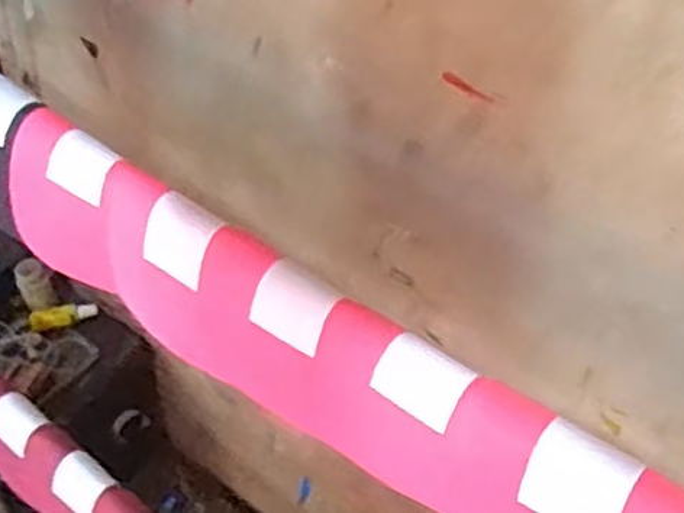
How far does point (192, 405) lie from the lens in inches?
50.28

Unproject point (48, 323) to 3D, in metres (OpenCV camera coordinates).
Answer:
(-0.414, 0.095, 1.287)

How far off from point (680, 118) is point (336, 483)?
2.553 feet

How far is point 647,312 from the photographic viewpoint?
2.074 feet

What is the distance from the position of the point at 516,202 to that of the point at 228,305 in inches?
9.15

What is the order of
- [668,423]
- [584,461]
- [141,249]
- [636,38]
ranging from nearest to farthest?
[584,461] → [636,38] → [141,249] → [668,423]

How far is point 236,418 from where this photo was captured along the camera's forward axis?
1.26m

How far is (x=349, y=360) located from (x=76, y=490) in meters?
0.40

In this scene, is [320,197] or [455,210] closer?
[455,210]

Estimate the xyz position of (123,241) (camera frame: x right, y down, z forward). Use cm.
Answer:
(-14.4, -1.0, 60.0)

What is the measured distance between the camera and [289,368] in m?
0.53

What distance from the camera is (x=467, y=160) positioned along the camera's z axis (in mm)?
660

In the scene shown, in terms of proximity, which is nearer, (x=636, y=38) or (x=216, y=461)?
(x=636, y=38)

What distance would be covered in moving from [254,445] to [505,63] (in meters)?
0.81

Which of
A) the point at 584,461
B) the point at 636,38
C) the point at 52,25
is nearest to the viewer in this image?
the point at 584,461

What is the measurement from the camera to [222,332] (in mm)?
555

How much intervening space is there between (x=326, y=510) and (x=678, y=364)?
0.69 m

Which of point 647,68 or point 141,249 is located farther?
point 141,249

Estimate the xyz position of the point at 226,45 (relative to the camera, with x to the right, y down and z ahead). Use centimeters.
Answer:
(-9.8, -18.0, 77.1)

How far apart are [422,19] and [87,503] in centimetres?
50.3

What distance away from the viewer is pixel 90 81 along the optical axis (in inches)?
38.06

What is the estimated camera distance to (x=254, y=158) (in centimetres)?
85.8

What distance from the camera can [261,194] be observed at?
2.923ft
